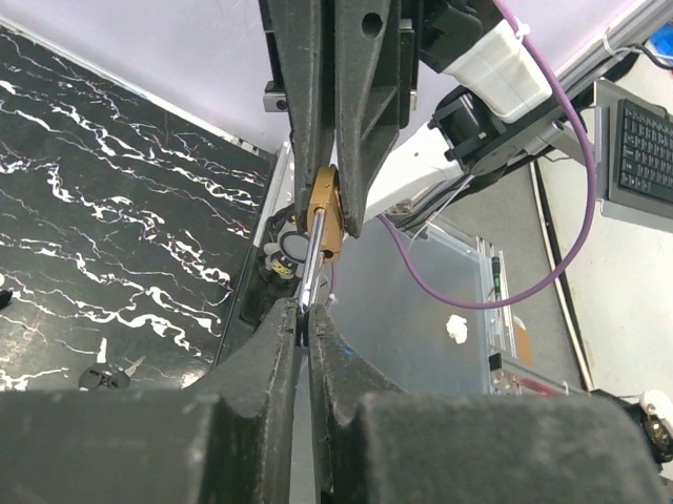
Query: dist the surface at (463, 78) to the surface at (603, 339), in centimetres? Number only.
Result: 250.2
Query: How far do you reckon the surface at (413, 118) is from the surface at (311, 225), in centimetres? Number only.
Result: 68.4
Query: How far is the surface at (77, 272) to the surface at (387, 285), in centimetres? Number only.
Result: 51.0
Query: More than 61 cm between the camera and the surface at (387, 285)? True or false?
Result: true
